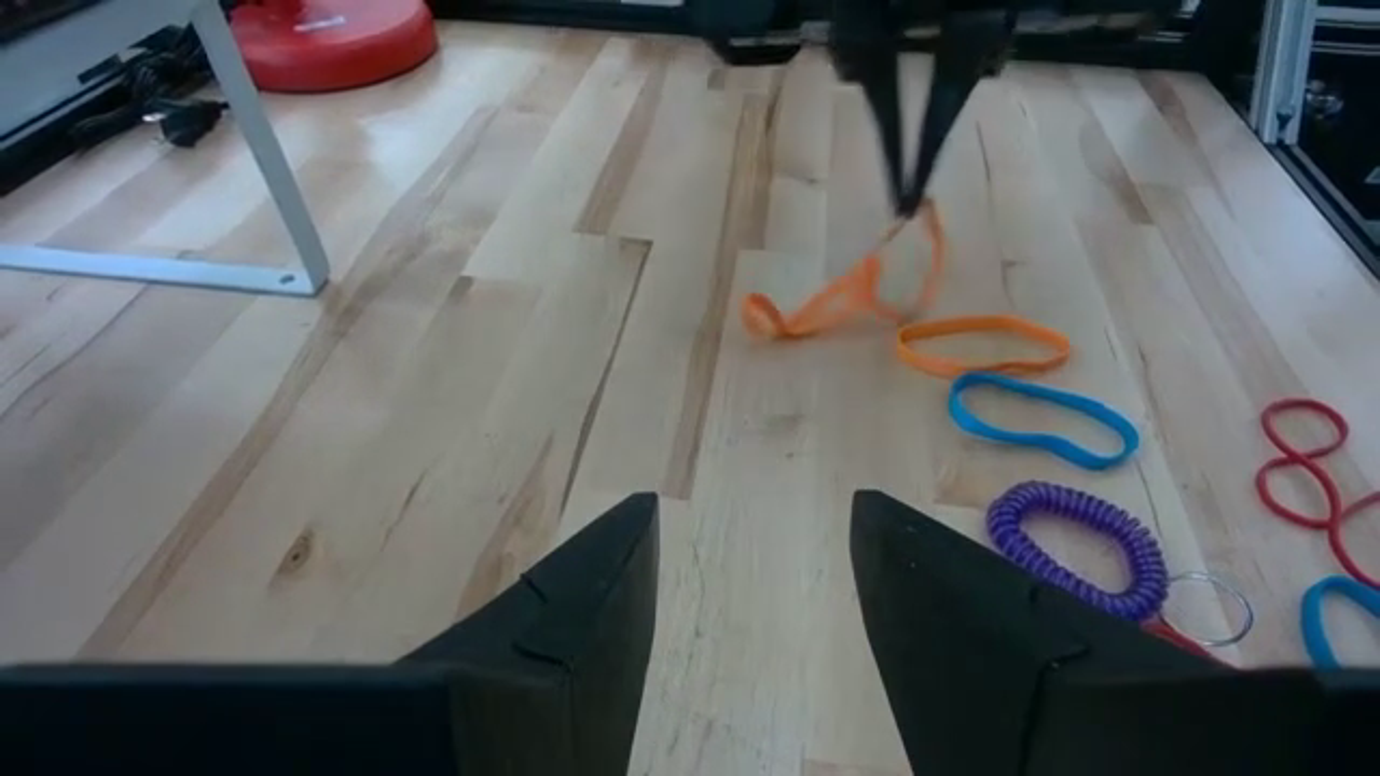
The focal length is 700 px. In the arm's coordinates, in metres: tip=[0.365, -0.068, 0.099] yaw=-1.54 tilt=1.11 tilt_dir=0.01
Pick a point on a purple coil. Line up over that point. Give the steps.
Purple coil: at (1038, 496)
Spot straight below the gripper: (722, 750)
Offset right in the image ~ 0.116 m
Offset up in the image ~ 0.083 m
Image right, in the arm's axes = (cos(yaw), sin(yaw)) = (cos(-1.54), sin(-1.54)) = (0.031, -1.000)
Image up, in the arm's axes = (-sin(yaw), cos(yaw)) = (1.000, 0.031)
Move = offset right * image right + offset up * image up = 0.116 * (0.031, -1.000) + 0.083 * (1.000, 0.031) = (0.087, -0.113) m
Target = tip + move = (0.365, -0.068) + (0.087, -0.113) = (0.452, -0.181) m
Distance to move = sqrt(0.087**2 + (-0.113)**2) = 0.143 m
Lined up already (within 0.02 m)? 0.143 >= 0.02, so no
